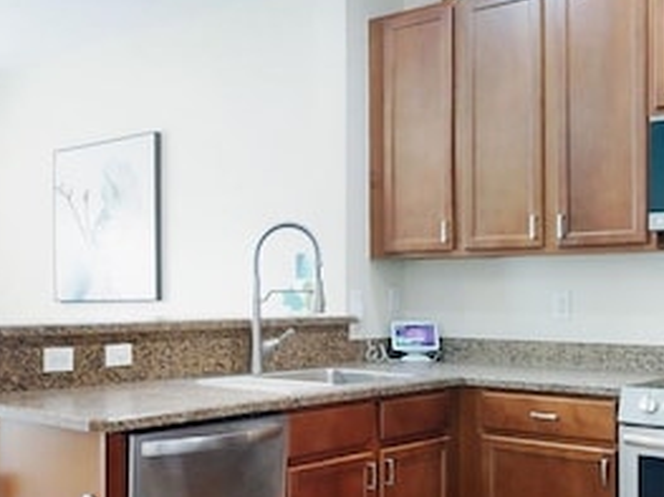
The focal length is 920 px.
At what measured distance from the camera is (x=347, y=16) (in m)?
4.09

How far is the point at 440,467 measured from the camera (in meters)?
3.48

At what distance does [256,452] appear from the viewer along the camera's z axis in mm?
2603

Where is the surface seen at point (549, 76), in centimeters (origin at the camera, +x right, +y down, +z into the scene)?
(79, -64, 369)

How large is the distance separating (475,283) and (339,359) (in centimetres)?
72

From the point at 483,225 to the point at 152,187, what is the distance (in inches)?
87.8

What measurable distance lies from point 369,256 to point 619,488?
4.67 feet

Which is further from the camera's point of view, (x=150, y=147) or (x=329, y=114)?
(x=150, y=147)

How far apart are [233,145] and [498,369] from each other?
2.00 metres

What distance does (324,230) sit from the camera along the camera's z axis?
414 cm

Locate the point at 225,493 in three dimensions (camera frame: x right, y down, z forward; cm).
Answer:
(-29, 67, 250)

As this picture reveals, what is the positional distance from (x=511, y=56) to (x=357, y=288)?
1111 mm

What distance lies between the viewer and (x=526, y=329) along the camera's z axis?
160 inches

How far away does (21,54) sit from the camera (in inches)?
232

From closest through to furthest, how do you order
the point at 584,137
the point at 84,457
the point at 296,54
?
the point at 84,457 → the point at 584,137 → the point at 296,54

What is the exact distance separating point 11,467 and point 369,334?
1.98m

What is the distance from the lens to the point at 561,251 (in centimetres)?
366

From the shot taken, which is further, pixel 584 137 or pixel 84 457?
pixel 584 137

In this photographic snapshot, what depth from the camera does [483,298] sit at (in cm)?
418

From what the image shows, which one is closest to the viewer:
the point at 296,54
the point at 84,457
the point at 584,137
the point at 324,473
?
the point at 84,457

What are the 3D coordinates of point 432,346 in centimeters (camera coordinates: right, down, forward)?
(42, 42, 405)

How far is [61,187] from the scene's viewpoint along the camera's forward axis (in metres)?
5.87
